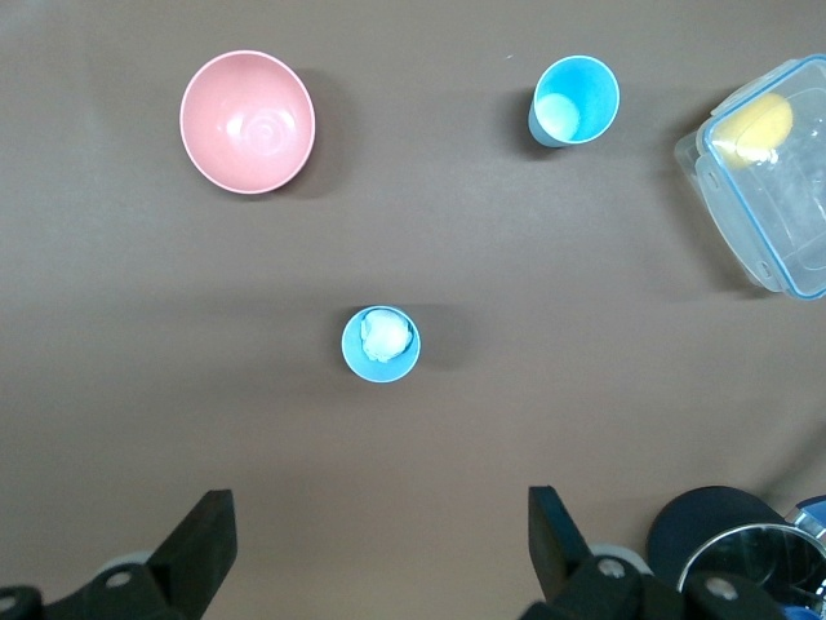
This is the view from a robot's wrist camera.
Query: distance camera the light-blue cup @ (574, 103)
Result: Depth: 51.4 cm.
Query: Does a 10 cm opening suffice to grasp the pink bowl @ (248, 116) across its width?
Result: no
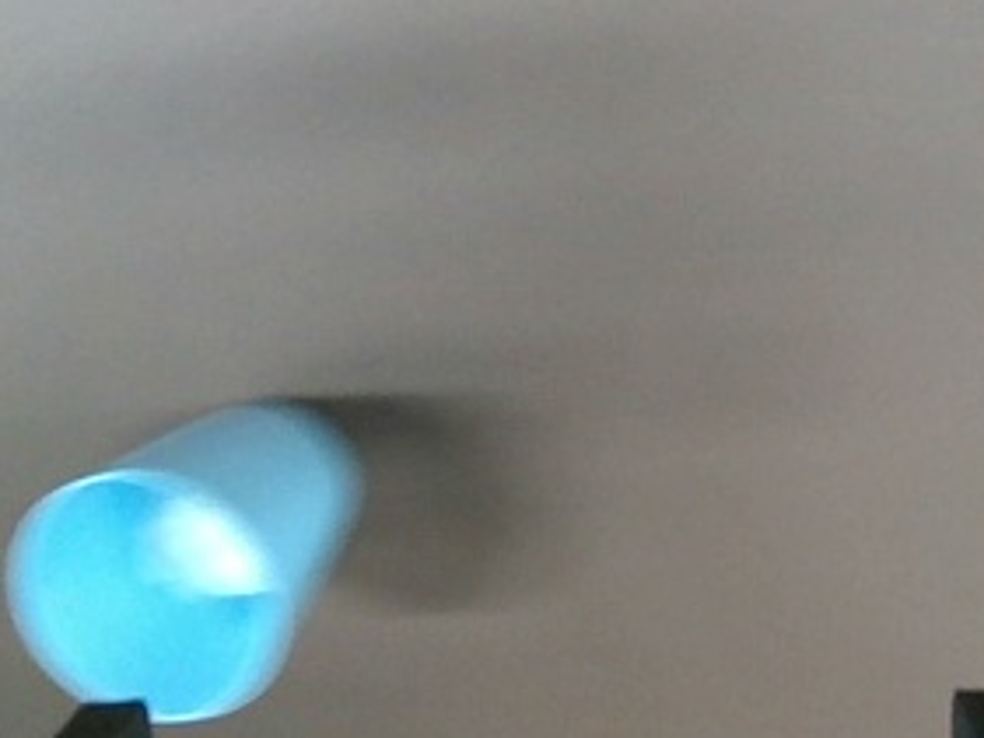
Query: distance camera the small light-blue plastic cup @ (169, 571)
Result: Depth: 41.0 cm.
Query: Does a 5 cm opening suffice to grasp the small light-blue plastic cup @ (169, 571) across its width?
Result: no
